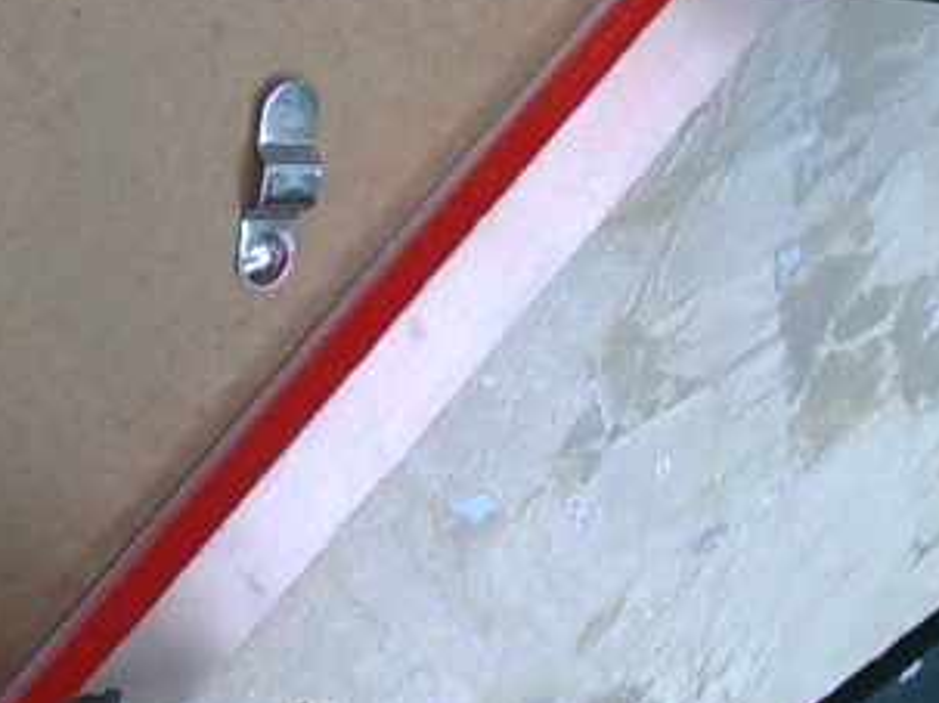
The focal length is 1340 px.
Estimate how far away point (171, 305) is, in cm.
14.5
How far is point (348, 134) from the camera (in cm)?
14.9
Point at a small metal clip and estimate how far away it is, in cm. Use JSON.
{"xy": [286, 125], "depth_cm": 14.3}
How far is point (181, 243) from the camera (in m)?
0.142
